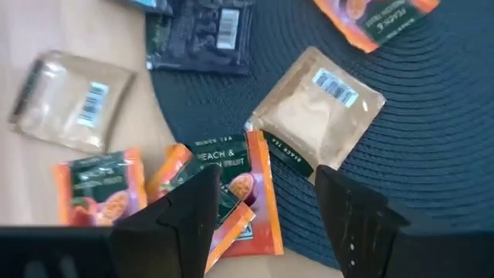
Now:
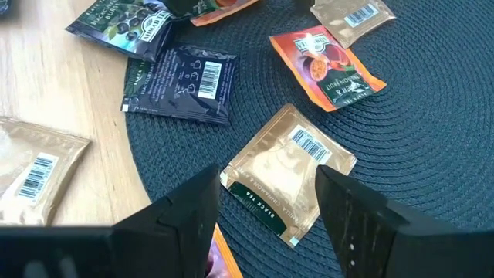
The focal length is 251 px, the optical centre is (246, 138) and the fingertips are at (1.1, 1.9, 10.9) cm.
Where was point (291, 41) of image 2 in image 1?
out of view
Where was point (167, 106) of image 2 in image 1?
[187, 61]
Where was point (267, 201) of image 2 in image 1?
[293, 146]
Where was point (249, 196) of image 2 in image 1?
[275, 143]
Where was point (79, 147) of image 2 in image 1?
[124, 78]
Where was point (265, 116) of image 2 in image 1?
[287, 62]
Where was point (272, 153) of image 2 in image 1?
[296, 99]
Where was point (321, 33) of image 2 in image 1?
out of view
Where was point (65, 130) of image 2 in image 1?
[110, 62]
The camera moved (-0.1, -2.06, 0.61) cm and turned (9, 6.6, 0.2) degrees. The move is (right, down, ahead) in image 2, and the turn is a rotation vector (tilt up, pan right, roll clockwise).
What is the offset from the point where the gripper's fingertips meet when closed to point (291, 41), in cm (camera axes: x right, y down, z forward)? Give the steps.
In image 1: out of view, so can't triangulate
Depth ≈ 19.9 cm
Right of the camera = (x − centre x) × depth ÷ focal length = (291 − 246) × 19.9 ÷ 251 = 3.6 cm
Down from the camera = (y − centre y) × depth ÷ focal length = (41 − 138) × 19.9 ÷ 251 = -7.7 cm
Offset = (right, down, depth) − fingertips = (3.6, -7.7, 19.9) − (1.1, 1.9, 10.9) = (2.5, -9.6, 9.0) cm
Between the fingers? no
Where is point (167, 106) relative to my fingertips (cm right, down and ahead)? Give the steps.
In image 1: (187, 61)
Lens distortion: small
Corrected for the turn = (187, 61) rotated by (-9, -6.6, -0.2) degrees = (158, 101)
Parallax in x = 158 − 167 = -9 px, too small to triangulate
Depth ≈ 17.5 cm
Right of the camera = (x − centre x) × depth ÷ focal length = (167 − 246) × 17.5 ÷ 251 = -5.5 cm
Down from the camera = (y − centre y) × depth ÷ focal length = (106 − 138) × 17.5 ÷ 251 = -2.2 cm
Offset = (right, down, depth) − fingertips = (-5.5, -2.2, 17.5) − (1.1, 1.9, 10.9) = (-6.6, -4.1, 6.6) cm
Between the fingers? no
